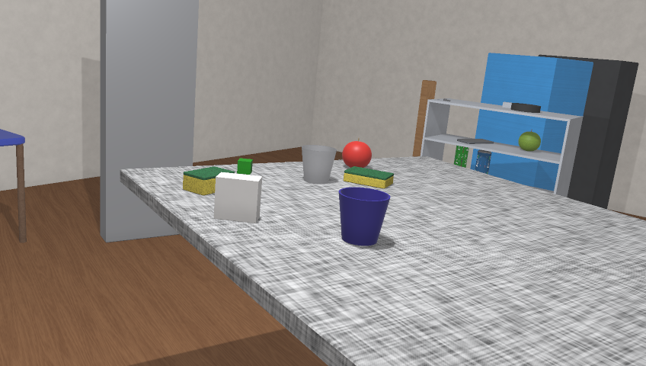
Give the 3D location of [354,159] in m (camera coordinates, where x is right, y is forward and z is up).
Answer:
(0.083, 1.474, 0.061)

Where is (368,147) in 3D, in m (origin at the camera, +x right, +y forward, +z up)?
(0.120, 1.491, 0.094)

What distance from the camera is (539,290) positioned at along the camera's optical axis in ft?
2.638

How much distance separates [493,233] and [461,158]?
1370 millimetres

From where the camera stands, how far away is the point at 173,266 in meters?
2.337

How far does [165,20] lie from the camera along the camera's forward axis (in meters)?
2.428

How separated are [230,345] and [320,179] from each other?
2.501ft

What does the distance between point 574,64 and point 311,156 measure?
5.937ft

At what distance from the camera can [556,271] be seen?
88.9cm

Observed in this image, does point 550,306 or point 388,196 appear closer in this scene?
point 550,306

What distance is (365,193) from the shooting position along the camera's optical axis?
3.182 feet

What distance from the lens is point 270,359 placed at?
1.720 m

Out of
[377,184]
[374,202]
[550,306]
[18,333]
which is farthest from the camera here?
[18,333]

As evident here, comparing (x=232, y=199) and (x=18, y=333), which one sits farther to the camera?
(x=18, y=333)

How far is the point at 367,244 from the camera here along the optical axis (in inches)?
36.28

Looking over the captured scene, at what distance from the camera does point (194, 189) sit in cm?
112.9

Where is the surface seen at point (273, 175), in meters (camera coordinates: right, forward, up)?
(-0.119, 1.345, 0.017)

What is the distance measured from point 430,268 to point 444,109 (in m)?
1.651

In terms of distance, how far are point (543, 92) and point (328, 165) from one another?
1.639m

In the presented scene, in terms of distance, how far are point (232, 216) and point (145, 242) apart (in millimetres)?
1737

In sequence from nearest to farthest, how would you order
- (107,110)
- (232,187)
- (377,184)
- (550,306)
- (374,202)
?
(550,306) < (374,202) < (232,187) < (377,184) < (107,110)

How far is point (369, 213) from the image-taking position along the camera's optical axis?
2.946 ft
